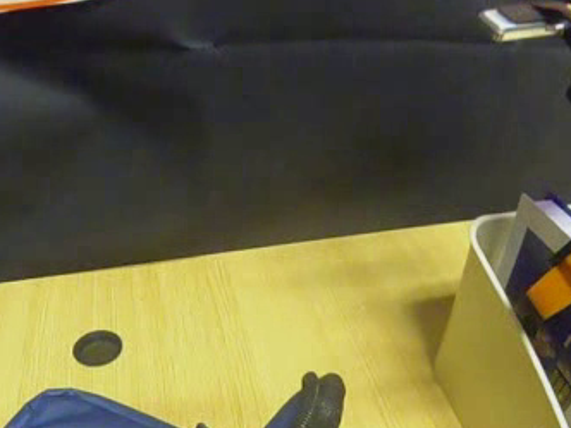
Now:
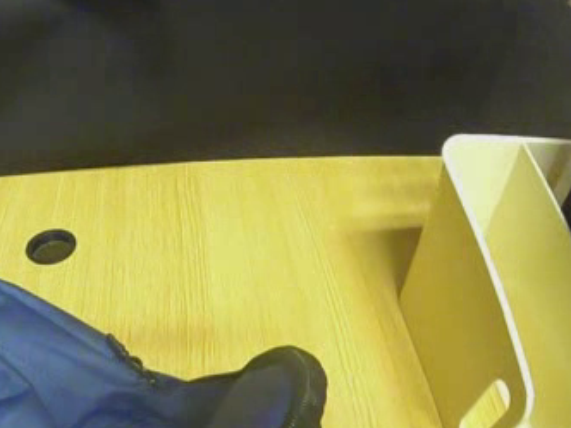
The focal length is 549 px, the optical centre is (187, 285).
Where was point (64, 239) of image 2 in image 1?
[109, 340]
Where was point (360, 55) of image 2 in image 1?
[376, 140]
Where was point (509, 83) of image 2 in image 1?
[511, 148]
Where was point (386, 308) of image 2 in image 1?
[422, 376]
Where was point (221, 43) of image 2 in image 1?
[249, 140]
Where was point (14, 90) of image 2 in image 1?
[51, 193]
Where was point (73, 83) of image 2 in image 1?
[109, 185]
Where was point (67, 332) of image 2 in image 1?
out of view
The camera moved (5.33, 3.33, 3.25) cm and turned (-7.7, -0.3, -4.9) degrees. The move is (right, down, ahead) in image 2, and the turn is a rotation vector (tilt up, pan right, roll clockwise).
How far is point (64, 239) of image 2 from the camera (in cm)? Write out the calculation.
Match in image 1: (109, 340)
Lens distortion: too large to triangulate
Estimated depth ≈ 62.0 cm
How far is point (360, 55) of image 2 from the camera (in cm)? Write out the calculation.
Match in image 1: (376, 140)
Lens distortion: too large to triangulate
Estimated depth ≈ 51.6 cm
